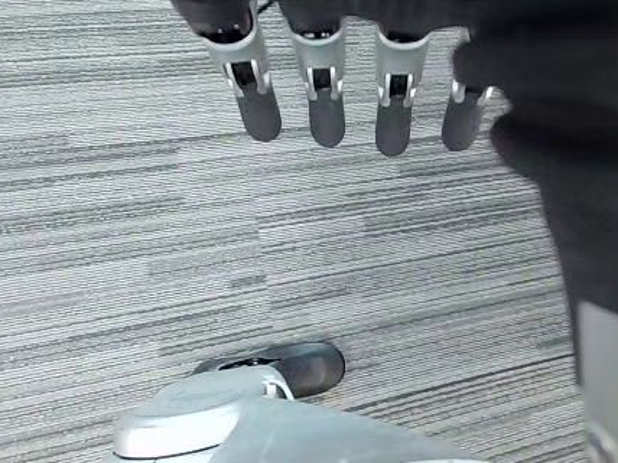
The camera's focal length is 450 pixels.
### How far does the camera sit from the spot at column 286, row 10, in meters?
0.086 meters.

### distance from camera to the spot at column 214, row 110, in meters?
0.607 meters.

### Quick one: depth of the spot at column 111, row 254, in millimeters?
568 millimeters.

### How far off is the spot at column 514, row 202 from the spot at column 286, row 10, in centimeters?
62.0 centimeters.

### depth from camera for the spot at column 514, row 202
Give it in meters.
0.629 meters.

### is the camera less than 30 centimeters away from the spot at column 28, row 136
Nope.

